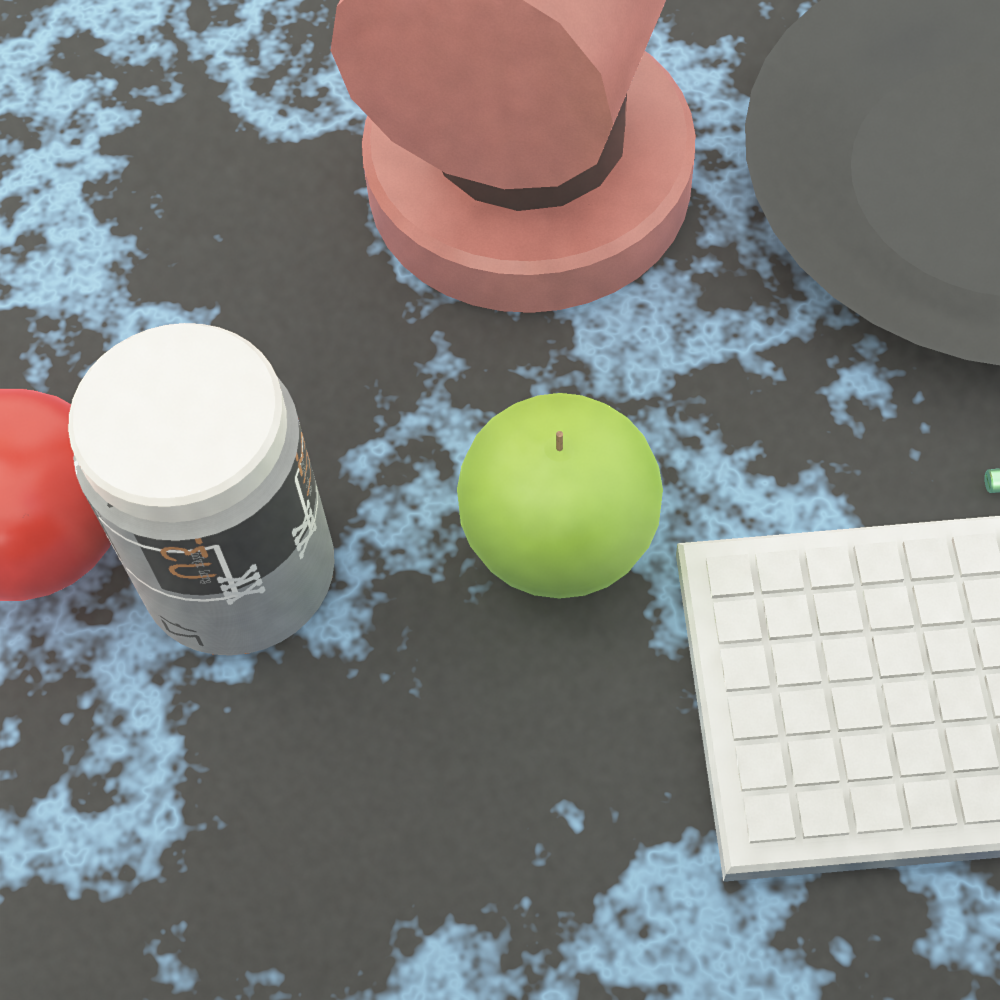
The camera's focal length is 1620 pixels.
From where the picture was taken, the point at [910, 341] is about 65.5 centimeters away.
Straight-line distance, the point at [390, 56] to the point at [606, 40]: 8.2 centimeters.
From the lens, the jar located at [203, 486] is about 51.9 centimeters away.
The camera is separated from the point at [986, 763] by 57.8 centimeters.
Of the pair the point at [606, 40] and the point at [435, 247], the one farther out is the point at [435, 247].
